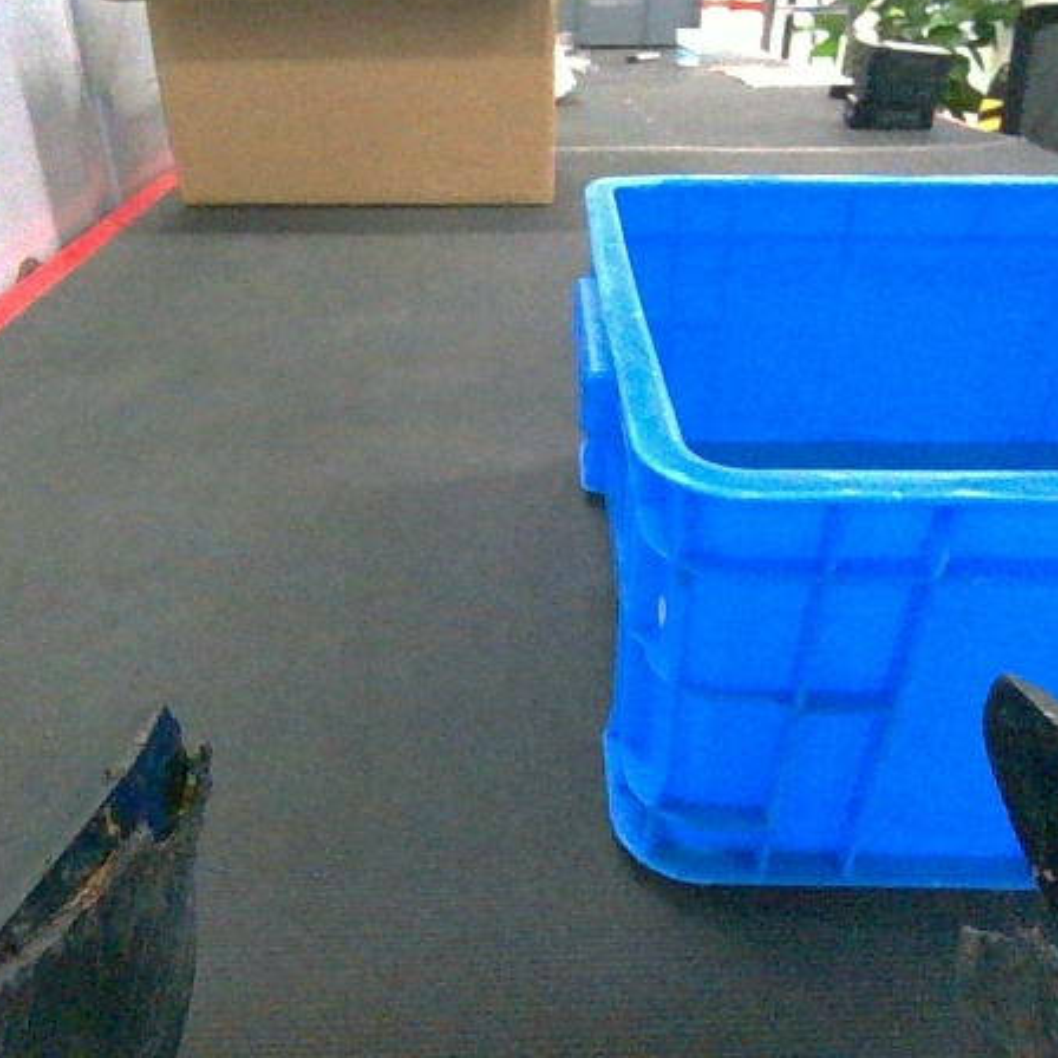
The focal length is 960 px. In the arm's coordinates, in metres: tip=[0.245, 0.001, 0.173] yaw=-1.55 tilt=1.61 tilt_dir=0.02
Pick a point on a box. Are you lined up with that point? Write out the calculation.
Box: at (1047, 539)
Where the gripper would land, going straight down: below the image
Gap right in the image ≈ 0.134 m
Gap up in the image ≈ 0.135 m
Image right, in the arm's axes = (cos(yaw), sin(yaw)) = (cos(-1.55), sin(-1.55)) = (0.021, -1.000)
Image up, in the arm's axes = (-sin(yaw), cos(yaw)) = (1.000, 0.021)
Move = gap right × image right + gap up × image up = 0.134 × (0.021, -1.000) + 0.135 × (1.000, 0.021) = (0.138, -0.131) m
New position = tip + move = (0.245, 0.001) + (0.138, -0.131) = (0.383, -0.130) m
Length of the move = √(0.138² + (-0.131)²) = 0.190 m
Lined up (within 0.02 m)? 0.190 ≥ 0.02, so no
